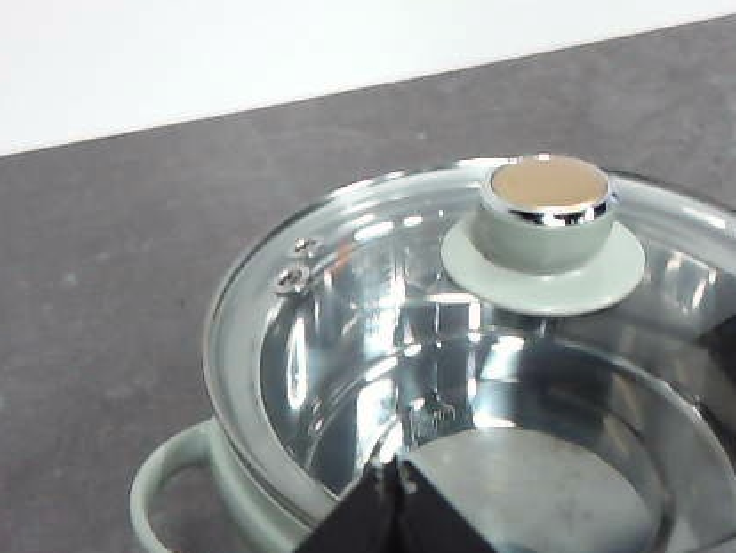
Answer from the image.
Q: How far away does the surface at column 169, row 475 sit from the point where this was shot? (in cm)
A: I'd estimate 27.8 cm.
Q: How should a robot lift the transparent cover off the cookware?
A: Grip the knob firmly and lift straight up slowly, since the cover may be breakable glass.
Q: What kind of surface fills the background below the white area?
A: It is a dark grey, slightly mottled flat surface.
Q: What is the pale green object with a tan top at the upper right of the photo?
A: A lid knob
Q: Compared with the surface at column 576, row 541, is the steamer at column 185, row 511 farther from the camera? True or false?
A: True.
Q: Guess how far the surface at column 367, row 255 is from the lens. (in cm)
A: Close to 37.7 cm.
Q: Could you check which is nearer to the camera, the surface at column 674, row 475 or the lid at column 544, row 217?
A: The lid at column 544, row 217.
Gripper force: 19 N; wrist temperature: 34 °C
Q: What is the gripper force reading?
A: 19 N
